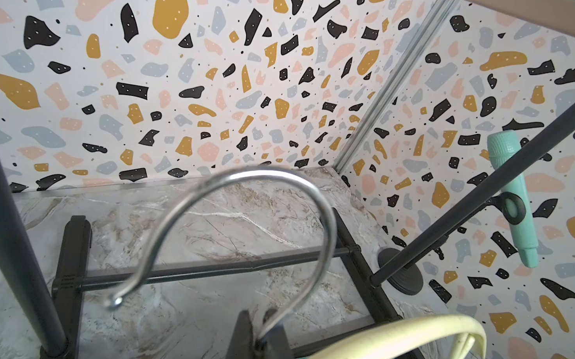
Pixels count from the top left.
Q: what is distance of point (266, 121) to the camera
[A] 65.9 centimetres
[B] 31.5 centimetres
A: [A] 65.9 centimetres
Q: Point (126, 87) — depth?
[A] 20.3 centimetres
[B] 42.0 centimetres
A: [B] 42.0 centimetres
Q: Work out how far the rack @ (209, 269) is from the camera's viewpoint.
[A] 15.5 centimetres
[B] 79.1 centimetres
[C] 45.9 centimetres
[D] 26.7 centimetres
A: [C] 45.9 centimetres
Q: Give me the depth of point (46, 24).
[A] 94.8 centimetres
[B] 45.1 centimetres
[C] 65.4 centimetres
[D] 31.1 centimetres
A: [D] 31.1 centimetres
